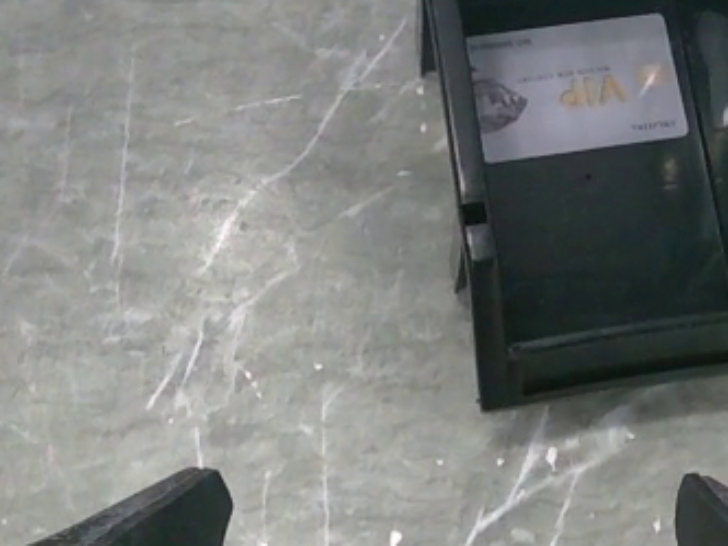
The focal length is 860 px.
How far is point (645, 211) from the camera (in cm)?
34.3
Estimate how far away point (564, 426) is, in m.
0.334
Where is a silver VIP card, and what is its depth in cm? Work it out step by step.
Pixel: (588, 86)
Edges: (569, 24), (586, 150)
Size in pixels = √((586 - 569)² + (150 - 24)²) = 127 px
True size ≈ 5.3 cm
Distance from the camera = focal length · true size / size in pixels = 860 · 5.3 / 127 = 35.9 cm
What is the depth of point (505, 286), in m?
0.336
